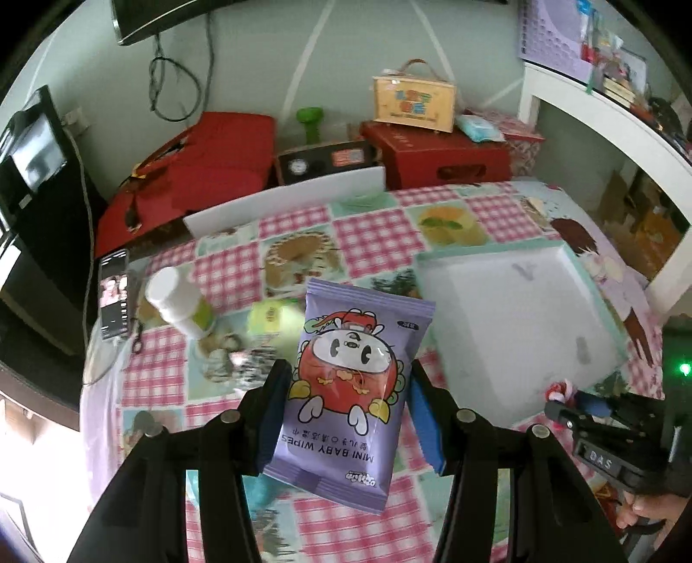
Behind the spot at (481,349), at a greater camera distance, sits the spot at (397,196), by 173mm.
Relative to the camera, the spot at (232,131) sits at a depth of 474mm.
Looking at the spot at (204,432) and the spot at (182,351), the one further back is the spot at (182,351).
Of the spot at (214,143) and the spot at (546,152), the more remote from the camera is the spot at (546,152).
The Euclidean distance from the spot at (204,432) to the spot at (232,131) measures 619mm.
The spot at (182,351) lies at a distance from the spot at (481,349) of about 392mm.
